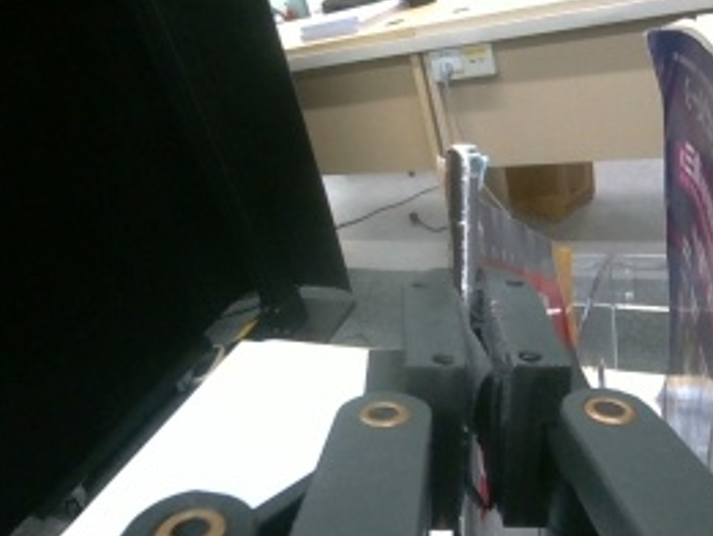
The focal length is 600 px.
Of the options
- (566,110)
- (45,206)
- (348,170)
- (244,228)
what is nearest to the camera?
(45,206)

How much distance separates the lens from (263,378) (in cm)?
58.1

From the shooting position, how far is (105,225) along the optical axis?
1.42 meters

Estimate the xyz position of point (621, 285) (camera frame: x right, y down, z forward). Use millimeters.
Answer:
(178, 12, 383)

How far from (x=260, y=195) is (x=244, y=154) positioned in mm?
121

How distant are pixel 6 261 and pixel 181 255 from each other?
0.46 metres

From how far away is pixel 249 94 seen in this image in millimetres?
1473

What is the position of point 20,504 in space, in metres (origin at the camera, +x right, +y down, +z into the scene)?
(-0.690, 0.489, 1.279)

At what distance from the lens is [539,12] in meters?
1.38

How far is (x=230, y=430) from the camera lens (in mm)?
530

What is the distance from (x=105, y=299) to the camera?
1.43 meters

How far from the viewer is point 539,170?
191.4 centimetres

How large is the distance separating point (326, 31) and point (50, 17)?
74.2cm

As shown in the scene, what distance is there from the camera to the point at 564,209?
1.96 meters

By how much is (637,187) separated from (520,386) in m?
2.21

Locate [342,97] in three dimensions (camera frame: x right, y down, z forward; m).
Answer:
(-0.036, -0.505, 1.777)

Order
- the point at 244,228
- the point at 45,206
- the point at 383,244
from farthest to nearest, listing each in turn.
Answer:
the point at 383,244 > the point at 244,228 > the point at 45,206

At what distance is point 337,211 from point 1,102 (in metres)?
1.45

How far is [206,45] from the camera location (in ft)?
4.64

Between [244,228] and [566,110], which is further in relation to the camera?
[244,228]

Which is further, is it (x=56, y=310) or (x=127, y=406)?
(x=127, y=406)

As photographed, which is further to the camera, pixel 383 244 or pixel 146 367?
pixel 383 244

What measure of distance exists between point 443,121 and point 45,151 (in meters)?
0.97
